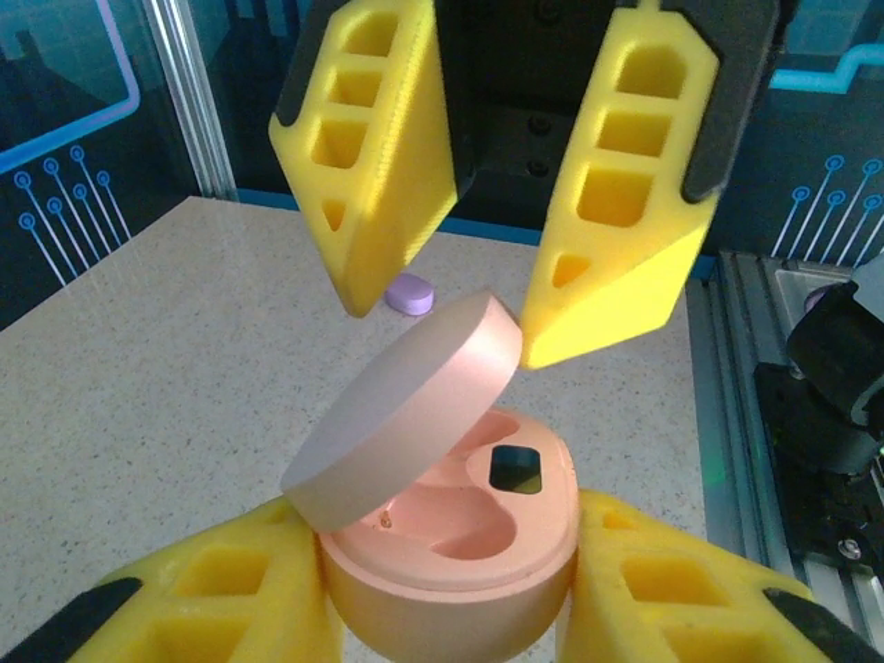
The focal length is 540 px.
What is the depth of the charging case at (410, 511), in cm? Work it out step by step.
True size ≈ 4.0 cm
Endpoints: (322, 551), (564, 443)
Apparent size = √((564 − 322)² + (551 − 443)²) = 265 px
Distance from the camera = focal length × true size / apparent size = 540 × 4.0 / 265 = 8.2 cm
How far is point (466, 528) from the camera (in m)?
0.072
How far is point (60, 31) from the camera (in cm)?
57.4
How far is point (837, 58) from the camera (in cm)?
52.4
